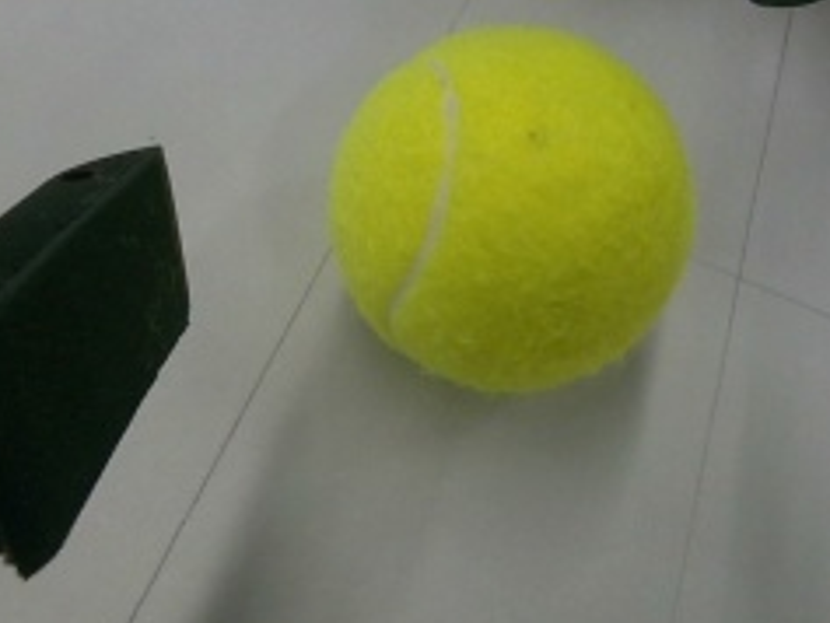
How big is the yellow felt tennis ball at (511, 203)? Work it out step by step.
Actual span ≈ 6.0 cm
Edge pixels: (511, 29), (511, 390)
Apparent span = 390 - 29 = 361 px
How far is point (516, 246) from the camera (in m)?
0.112
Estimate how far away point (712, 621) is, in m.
0.146
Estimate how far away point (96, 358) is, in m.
0.076
